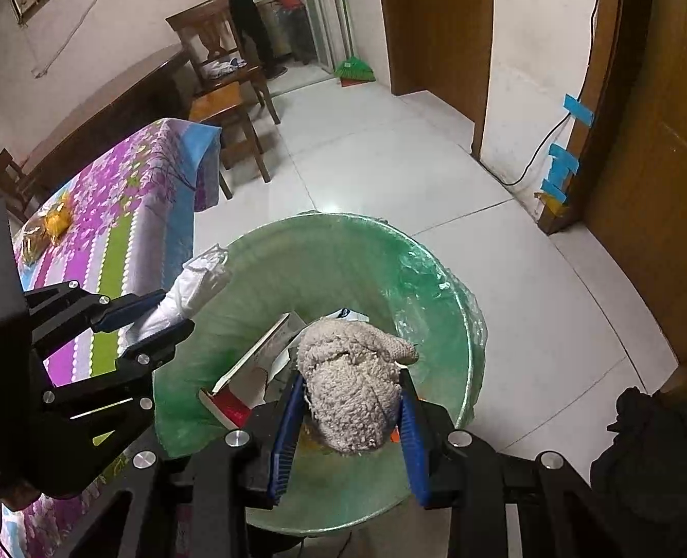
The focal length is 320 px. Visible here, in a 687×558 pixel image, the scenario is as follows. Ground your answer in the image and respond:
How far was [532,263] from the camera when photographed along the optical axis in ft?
3.398

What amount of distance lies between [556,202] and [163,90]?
2237 millimetres

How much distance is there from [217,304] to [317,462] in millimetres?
180

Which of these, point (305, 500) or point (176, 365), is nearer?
point (305, 500)

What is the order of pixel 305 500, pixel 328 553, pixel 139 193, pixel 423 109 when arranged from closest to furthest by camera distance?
1. pixel 305 500
2. pixel 139 193
3. pixel 328 553
4. pixel 423 109

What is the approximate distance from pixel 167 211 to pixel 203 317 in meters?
0.209

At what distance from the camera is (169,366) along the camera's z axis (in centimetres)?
22.9

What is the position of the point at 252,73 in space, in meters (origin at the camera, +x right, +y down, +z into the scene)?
(-0.535, -1.216, 1.524)

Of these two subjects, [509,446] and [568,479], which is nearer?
[568,479]

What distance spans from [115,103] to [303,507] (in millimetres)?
1353

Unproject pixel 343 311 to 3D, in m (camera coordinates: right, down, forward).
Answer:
(0.000, 0.034, 0.333)

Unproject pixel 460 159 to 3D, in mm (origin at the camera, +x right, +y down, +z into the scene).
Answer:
(569, -593, 1397)

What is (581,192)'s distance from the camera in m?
0.914

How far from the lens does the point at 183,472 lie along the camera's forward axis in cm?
6.2

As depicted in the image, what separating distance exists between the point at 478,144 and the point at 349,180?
64.2 centimetres

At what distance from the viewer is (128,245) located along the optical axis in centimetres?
29.8

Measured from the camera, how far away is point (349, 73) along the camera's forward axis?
2022 mm

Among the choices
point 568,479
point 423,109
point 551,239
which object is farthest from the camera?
point 423,109

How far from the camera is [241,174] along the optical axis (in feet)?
5.240

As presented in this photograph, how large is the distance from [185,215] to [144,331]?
0.320m

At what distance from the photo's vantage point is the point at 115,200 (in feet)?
1.221

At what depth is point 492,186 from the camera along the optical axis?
1.269 metres

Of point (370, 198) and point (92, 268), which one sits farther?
point (370, 198)
